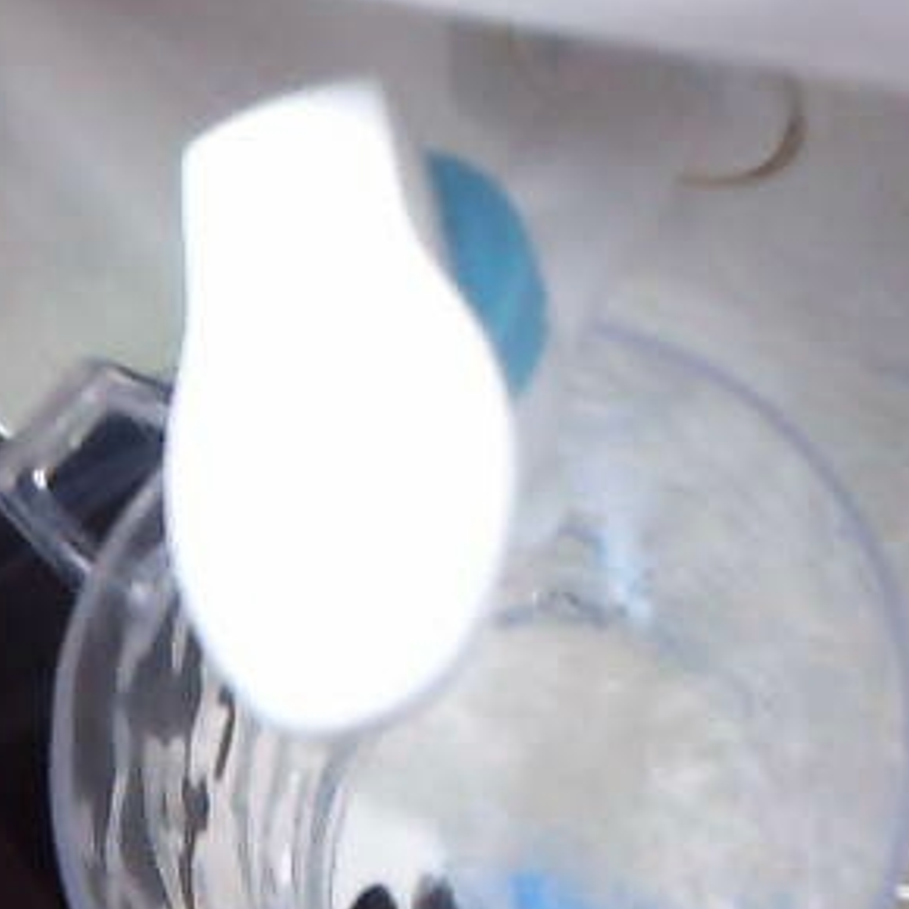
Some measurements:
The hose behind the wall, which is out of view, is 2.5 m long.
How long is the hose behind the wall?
The hose behind the wall is 2.5 m long.
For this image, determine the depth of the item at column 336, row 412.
About 3.1 in.
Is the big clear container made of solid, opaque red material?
No, the container is transparent and colourless.
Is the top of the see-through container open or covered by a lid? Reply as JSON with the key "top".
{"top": "open"}
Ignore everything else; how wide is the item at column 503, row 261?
About 0.8 in.
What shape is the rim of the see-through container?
Round, like a circle
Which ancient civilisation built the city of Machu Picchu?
Machu Picchu was built by the Inca.
